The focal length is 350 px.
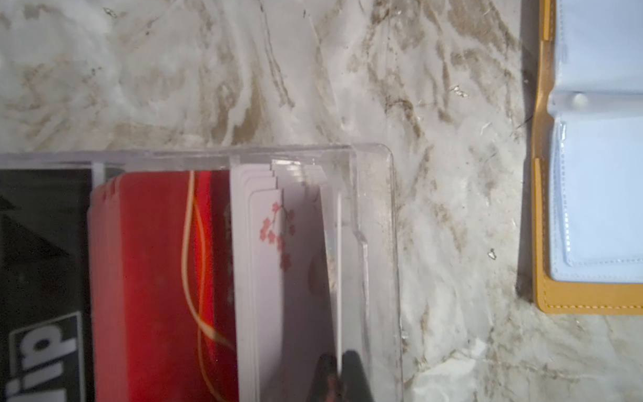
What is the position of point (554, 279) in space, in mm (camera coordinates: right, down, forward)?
(92, 28, 138)

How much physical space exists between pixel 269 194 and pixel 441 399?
0.373 feet

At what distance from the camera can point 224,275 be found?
4.26 inches

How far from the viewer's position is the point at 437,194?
14.5 cm

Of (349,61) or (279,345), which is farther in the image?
(349,61)

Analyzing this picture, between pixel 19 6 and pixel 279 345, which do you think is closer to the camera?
pixel 279 345

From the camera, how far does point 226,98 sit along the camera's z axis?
0.478 ft

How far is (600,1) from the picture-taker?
12.7 cm

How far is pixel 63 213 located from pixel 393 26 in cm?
12.8

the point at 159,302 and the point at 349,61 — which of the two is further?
the point at 349,61

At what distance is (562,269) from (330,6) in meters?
0.135

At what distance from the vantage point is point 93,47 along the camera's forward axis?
14.6 cm

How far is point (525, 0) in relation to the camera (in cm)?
13.7

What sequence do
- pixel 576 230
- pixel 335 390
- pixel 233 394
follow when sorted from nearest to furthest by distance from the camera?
1. pixel 335 390
2. pixel 233 394
3. pixel 576 230

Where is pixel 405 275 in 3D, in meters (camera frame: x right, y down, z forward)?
(0.035, 0.029, 0.148)

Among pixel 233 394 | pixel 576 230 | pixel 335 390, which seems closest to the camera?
pixel 335 390

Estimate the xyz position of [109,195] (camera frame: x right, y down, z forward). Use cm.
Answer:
(-5.1, -0.2, 8.9)

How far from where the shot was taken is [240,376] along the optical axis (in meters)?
0.096

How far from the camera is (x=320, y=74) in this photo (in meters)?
0.143

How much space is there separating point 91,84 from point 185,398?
12.0 cm

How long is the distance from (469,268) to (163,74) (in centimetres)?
14.7

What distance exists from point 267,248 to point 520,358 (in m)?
0.120

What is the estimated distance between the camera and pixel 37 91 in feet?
0.488
